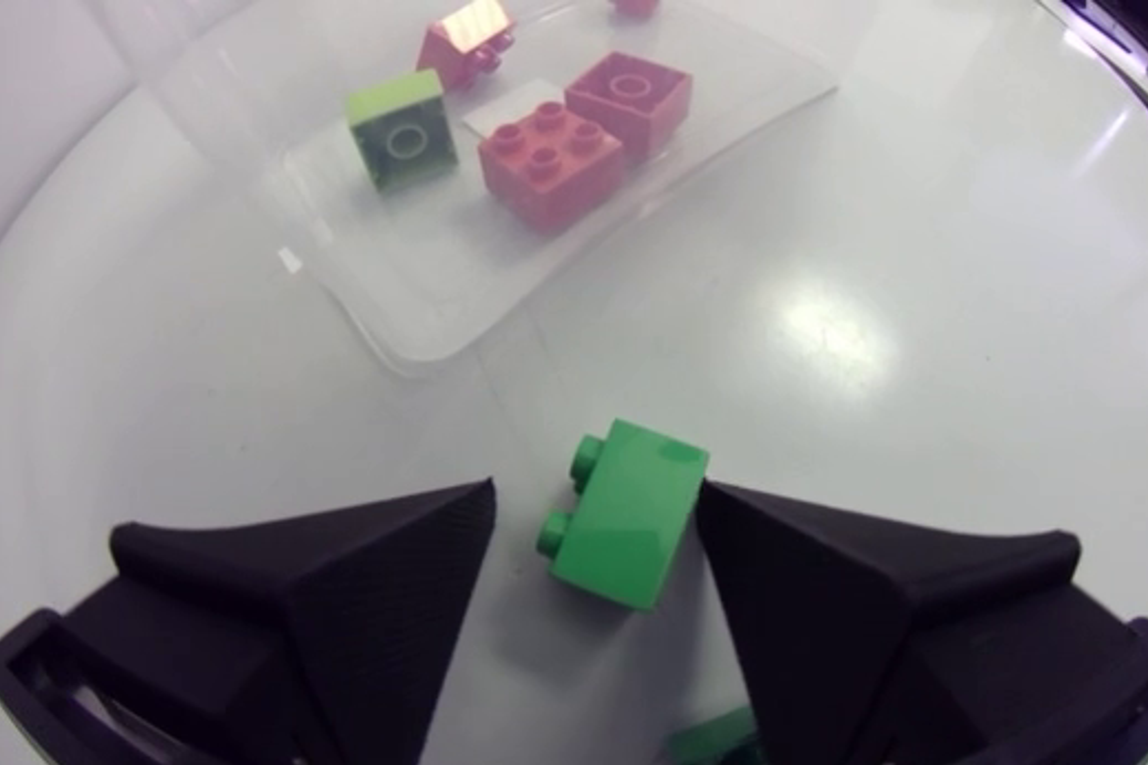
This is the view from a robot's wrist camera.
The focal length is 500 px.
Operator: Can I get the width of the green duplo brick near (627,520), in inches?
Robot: 0.8 in
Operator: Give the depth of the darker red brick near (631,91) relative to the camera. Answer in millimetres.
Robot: 146 mm
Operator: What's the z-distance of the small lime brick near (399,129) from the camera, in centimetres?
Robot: 13.7 cm
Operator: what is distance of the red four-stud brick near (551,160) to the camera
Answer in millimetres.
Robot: 133 mm
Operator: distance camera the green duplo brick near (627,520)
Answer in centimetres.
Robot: 8.4 cm
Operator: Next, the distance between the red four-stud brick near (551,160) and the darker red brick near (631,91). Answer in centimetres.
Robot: 4.1 cm
